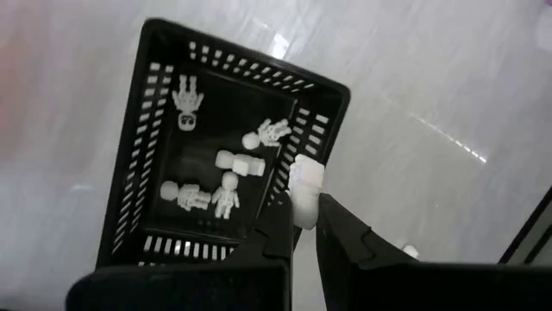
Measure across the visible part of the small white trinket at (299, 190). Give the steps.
Real span ≈ 1.2 cm
Opposite edges: (288, 189), (319, 194)
Span in pixels = √((319 - 288)² + (194 - 189)²) = 31 px
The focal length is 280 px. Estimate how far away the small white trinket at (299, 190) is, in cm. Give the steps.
Depth = focal length × real span / span in pixels = 280 × 1.2 / 31 = 10.8 cm
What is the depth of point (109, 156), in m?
0.19
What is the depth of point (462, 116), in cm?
24.5
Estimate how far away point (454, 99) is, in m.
0.24
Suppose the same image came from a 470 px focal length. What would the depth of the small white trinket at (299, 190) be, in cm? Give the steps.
Depth = focal length × real span / span in pixels = 470 × 1.2 / 31 = 18.2 cm
